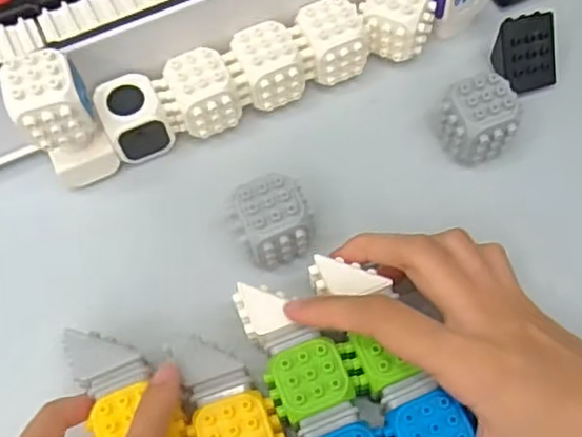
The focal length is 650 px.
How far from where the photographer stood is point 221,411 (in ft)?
0.857

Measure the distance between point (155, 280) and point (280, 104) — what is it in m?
0.114

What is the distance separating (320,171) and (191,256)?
8.3 centimetres

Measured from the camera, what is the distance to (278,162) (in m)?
0.360

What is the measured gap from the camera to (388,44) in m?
0.366

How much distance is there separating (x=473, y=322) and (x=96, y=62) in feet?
0.734

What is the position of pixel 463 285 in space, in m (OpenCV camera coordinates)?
(0.072, 0.028, 0.261)

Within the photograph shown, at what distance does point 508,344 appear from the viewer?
24.0cm

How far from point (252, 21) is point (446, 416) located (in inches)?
8.79

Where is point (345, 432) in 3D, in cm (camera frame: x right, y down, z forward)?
(2.2, 8.7, 25.3)

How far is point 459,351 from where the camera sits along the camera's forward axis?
0.238m

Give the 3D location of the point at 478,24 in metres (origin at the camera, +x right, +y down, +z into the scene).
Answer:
(0.110, -0.110, 0.387)

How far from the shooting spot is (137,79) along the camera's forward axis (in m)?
0.344

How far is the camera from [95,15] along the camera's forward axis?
344 millimetres

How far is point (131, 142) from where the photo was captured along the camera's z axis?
343mm

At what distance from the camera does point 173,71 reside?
1.133 feet

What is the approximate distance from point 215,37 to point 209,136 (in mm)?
49
